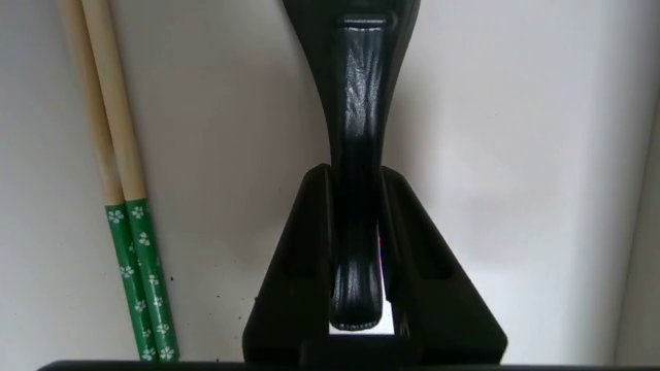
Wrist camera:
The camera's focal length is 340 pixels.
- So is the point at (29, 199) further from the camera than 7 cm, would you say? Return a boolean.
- True
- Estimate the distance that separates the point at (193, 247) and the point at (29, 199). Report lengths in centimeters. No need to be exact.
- 7 cm.
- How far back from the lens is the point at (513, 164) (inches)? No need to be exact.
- 6 in.
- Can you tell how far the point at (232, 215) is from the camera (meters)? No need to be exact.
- 0.14 m.
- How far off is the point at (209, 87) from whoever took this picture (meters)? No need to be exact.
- 0.13 m.
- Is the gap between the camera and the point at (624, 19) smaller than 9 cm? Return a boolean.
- False
